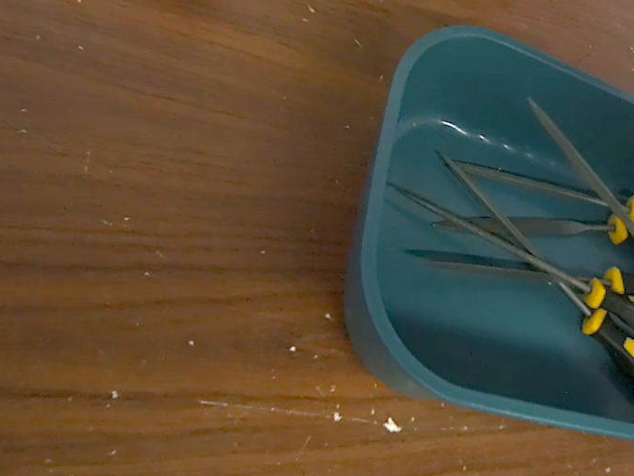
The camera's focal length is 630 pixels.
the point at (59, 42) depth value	30.8 cm
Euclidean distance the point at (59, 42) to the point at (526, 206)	23.1 cm
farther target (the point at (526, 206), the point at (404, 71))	the point at (526, 206)
